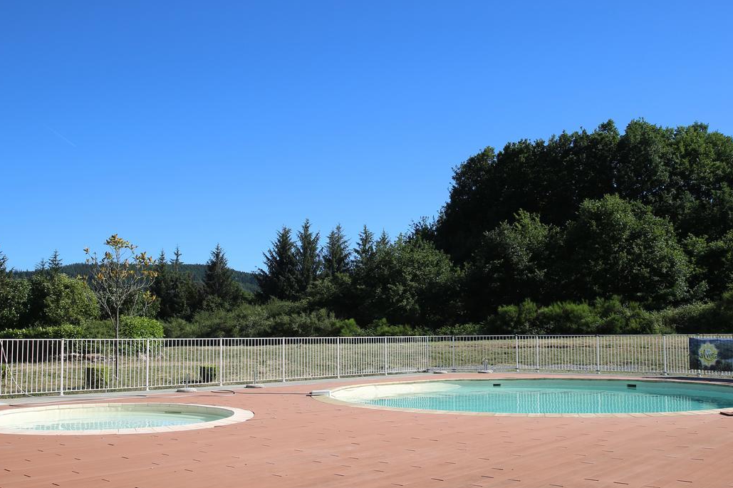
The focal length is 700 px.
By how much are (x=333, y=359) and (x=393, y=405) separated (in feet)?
21.1

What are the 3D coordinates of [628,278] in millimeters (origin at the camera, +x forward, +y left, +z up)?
(34479, -12980, -1725)

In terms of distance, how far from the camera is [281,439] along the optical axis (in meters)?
8.91

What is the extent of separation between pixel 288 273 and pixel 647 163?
102ft

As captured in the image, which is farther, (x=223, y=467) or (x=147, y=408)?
(x=147, y=408)

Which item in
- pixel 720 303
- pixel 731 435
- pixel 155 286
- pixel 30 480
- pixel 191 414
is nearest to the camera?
pixel 30 480

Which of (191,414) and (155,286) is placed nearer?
(191,414)

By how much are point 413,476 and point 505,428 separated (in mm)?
3692

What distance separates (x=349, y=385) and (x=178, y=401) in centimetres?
455

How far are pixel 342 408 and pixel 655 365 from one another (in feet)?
45.0

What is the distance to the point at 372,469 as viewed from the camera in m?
6.91

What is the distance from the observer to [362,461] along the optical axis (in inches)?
289

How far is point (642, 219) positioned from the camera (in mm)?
36782

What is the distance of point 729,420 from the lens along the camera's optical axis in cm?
1048

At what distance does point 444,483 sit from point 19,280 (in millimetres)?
27905

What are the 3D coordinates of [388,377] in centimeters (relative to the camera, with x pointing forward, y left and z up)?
(2010, -63, -384)

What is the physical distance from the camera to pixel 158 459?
7412 mm

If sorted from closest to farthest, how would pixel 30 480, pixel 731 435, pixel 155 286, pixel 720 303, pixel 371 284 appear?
pixel 30 480
pixel 731 435
pixel 720 303
pixel 371 284
pixel 155 286

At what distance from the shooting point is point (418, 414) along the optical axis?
11.7 meters

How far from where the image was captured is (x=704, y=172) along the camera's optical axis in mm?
43042

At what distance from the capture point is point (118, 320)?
961 inches

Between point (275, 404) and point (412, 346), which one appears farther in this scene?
point (412, 346)

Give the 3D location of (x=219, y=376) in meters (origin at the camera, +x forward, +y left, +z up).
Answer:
(17.63, 3.69, -3.33)
